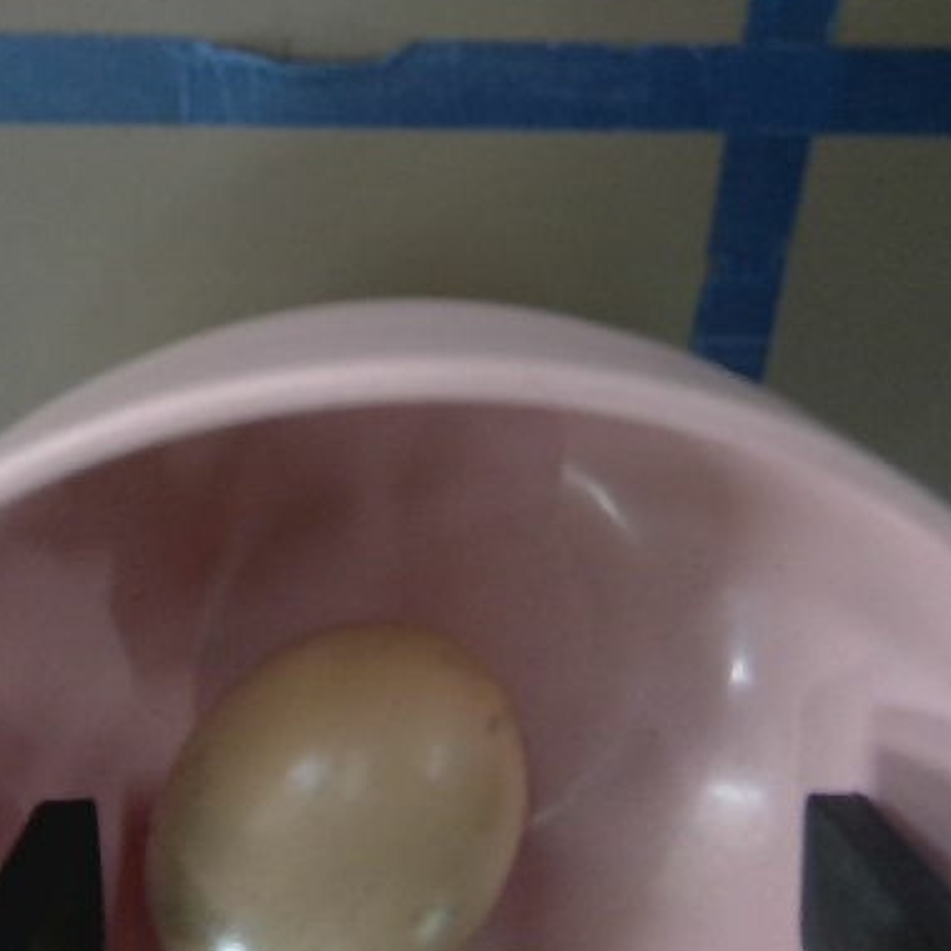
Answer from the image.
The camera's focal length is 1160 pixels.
How far sideways, vertically and forward or back is the egg from the tool tip? (Unit: centimeters) Round it. -> left 1 cm / up 1 cm / back 3 cm
